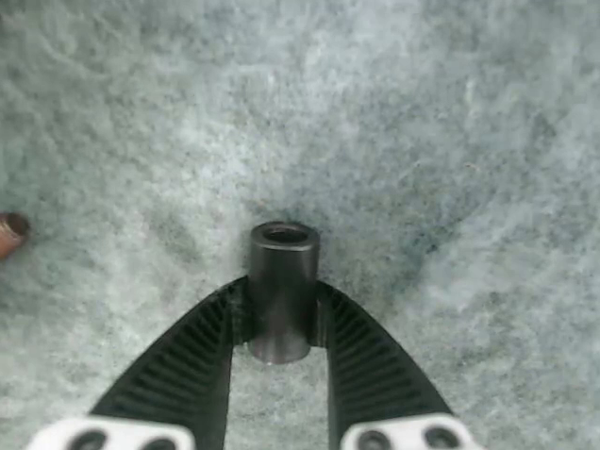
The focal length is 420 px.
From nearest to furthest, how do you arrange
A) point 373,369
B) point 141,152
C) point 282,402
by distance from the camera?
point 373,369
point 141,152
point 282,402

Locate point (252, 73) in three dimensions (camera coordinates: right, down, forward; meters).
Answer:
(-0.011, -0.037, 0.103)

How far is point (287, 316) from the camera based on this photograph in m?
0.11

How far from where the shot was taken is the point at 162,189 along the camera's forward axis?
0.372 ft

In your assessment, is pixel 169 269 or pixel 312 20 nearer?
pixel 312 20

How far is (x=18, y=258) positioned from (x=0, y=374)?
0.04m

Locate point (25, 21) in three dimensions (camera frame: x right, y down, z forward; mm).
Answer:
(-64, -48, 100)

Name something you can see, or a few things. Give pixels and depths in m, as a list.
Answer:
- short black cylindrical sleeve (283,258): 0.102 m

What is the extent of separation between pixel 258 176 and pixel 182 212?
0.075 feet

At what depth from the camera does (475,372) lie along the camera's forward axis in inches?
5.08

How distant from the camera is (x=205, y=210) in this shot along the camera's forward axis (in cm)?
11.5

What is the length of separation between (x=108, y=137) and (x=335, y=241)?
64 mm

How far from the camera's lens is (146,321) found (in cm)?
12.7

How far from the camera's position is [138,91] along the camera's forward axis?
10.5cm

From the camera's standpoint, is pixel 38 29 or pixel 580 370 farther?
pixel 580 370

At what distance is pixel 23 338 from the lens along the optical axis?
0.422 feet

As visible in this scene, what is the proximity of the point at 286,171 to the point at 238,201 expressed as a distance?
0.051 ft

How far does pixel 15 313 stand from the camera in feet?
0.41
